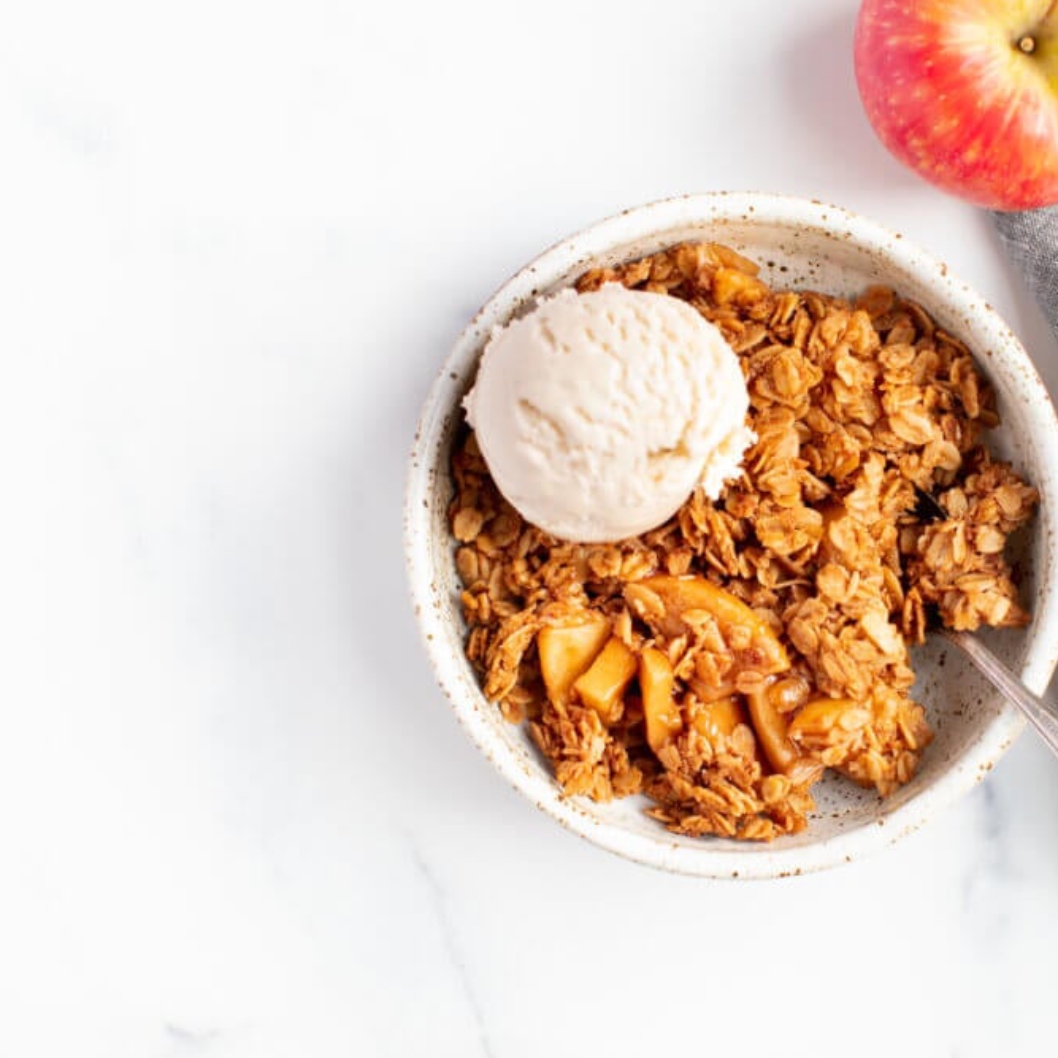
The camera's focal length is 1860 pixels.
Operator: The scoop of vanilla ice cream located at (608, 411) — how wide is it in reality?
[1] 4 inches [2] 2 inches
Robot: 2
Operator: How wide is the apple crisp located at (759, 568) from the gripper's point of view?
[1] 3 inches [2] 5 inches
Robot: 2
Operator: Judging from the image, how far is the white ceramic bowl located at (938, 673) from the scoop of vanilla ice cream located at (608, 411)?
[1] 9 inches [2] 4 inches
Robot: 2
